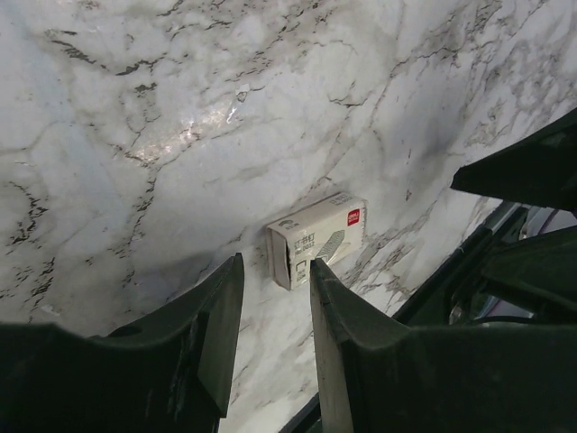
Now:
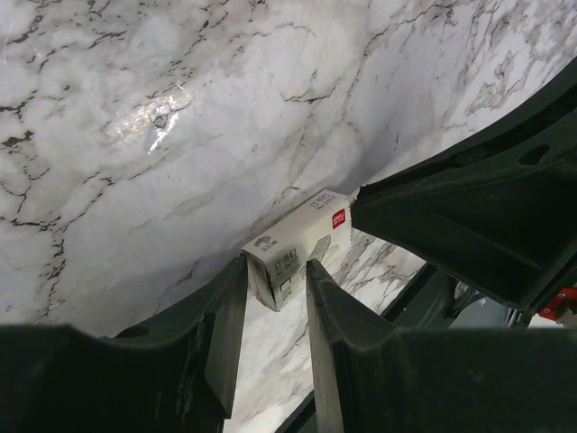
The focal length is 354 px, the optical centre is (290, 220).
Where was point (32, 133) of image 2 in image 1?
[155, 85]
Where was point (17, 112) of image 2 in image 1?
[150, 66]
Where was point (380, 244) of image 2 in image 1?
[389, 251]
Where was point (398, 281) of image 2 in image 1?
[400, 294]
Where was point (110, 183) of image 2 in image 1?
[198, 138]
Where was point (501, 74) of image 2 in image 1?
[493, 117]
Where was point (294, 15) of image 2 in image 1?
[344, 35]
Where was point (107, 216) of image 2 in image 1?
[190, 167]
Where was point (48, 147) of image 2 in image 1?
[163, 98]
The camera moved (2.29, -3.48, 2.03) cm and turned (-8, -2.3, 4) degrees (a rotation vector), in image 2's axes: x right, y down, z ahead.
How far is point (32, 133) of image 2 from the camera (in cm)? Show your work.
Same point in image 1: (155, 85)
Lens distortion: small
Without the rotation = (155, 85) rotated by (8, 2.3, -4) degrees = (152, 38)
Parallax in x = 152 - 32 = 120 px
Pixels from centre = 152 - 290 = -138 px
Depth = (focal length * move right - pixels from centre * move ahead) / parallax = (354 * 2.29 - (-138) * 2.03) / 120 = (810.66 - (-280.14)) / 120 = 1090.8 / 120 = 9.1 cm
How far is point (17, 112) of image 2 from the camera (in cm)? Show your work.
Same point in image 1: (150, 66)
Lens distortion: small
Without the rotation = (150, 66) rotated by (8, 2.3, -4) degrees = (144, 17)
Parallax in x = 144 - 17 = 127 px
Pixels from centre = 144 - 290 = -146 px
Depth = (focal length * move right - pixels from centre * move ahead) / parallax = (354 * 2.29 - (-146) * 2.03) / 127 = (810.66 - (-296.38)) / 127 = 1107.04 / 127 = 8.7 cm
